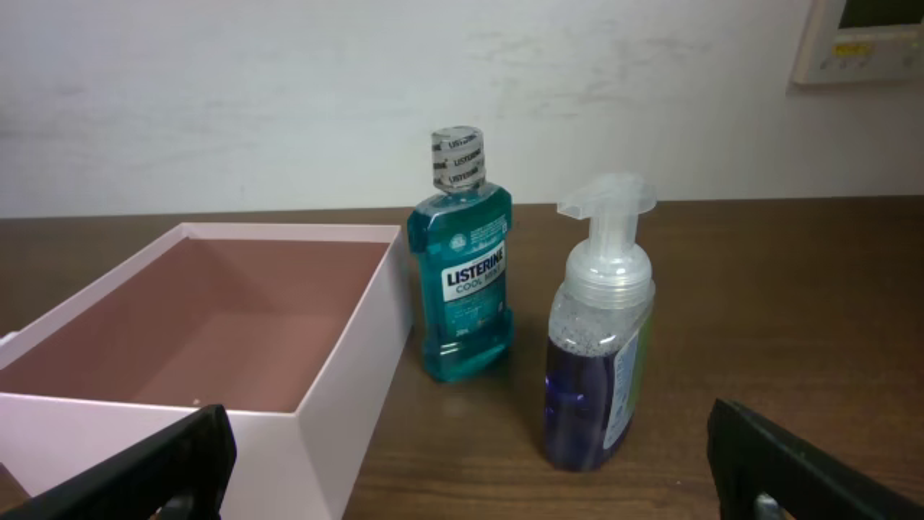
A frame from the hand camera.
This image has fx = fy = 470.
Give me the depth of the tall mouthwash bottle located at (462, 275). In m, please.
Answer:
0.305
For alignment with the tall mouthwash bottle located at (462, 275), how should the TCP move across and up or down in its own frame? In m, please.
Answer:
right by 0.002 / down by 0.065
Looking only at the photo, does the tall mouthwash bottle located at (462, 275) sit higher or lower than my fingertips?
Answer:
higher
